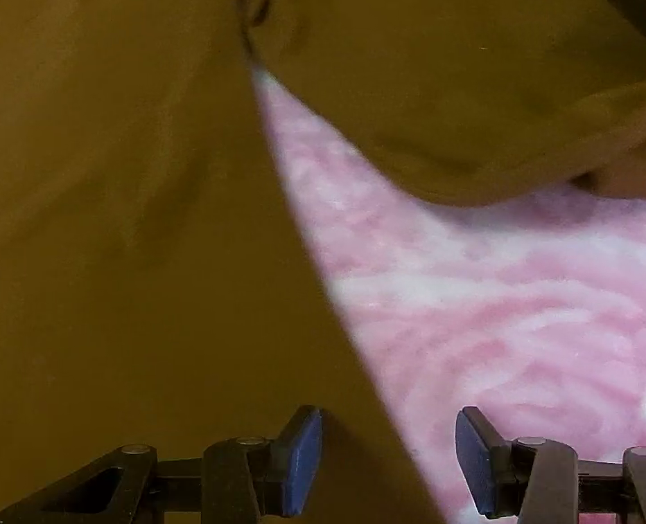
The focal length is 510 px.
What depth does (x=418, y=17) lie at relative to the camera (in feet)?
0.652

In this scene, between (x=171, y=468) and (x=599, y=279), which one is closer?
(x=171, y=468)

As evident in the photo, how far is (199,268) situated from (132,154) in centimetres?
6.4

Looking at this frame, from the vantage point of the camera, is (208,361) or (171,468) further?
(208,361)

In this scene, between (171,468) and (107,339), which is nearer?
(171,468)

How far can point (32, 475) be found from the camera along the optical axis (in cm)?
18.1

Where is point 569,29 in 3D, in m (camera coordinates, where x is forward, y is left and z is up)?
(0.171, -0.095, 0.093)

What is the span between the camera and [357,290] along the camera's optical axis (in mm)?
184

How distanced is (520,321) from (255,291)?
9.5 cm

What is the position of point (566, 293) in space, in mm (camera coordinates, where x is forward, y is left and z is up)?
(161, -83, -11)

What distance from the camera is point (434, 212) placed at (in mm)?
184

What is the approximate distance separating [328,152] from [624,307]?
0.126 metres

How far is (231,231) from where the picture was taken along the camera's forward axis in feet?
0.642

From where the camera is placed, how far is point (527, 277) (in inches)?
6.56

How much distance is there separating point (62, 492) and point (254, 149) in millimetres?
156

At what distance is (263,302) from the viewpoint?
0.185m

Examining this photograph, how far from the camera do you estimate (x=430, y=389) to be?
167 mm

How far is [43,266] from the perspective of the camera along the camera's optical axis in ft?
0.680

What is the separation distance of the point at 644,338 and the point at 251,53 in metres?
0.201

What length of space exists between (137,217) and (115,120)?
0.054 meters

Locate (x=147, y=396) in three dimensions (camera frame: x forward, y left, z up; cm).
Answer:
(18.2, 6.7, -5.0)
